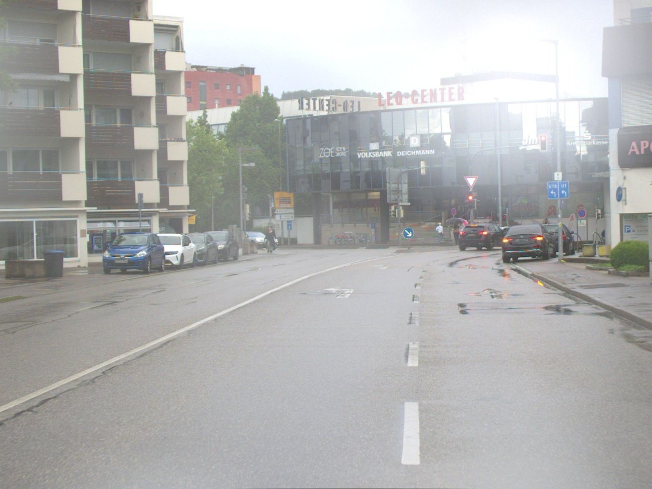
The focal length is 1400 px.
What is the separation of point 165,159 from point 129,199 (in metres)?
3.27

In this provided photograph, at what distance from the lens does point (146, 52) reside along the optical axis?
2941 inches

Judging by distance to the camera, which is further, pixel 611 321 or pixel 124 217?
pixel 124 217

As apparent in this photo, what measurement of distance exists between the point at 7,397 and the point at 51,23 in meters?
51.7

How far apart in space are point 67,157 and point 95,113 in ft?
9.81

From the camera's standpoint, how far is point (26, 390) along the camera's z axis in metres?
13.0

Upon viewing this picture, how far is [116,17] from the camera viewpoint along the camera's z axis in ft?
242

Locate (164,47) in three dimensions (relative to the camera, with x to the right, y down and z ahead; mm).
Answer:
(-8528, -10306, 73753)

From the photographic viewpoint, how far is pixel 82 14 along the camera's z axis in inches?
2441

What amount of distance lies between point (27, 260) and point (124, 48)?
1798 centimetres

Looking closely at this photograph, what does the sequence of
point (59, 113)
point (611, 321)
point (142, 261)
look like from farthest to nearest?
point (59, 113) → point (142, 261) → point (611, 321)

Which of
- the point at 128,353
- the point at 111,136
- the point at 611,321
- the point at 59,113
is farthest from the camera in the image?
the point at 111,136

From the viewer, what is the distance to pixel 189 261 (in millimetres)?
56683

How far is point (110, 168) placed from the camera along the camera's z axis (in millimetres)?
73494

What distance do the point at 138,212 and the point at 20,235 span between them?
765cm

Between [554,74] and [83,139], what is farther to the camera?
[83,139]

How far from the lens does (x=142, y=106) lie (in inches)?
2941

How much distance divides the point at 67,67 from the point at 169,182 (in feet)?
45.8

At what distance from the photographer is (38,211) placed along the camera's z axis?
2361 inches

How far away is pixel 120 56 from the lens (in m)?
73.9

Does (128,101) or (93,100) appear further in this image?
(128,101)

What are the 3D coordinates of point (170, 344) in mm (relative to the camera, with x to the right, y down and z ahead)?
(-1946, 1236, 17457)

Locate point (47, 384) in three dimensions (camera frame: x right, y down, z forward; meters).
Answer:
(-2.68, 1.33, 13.44)
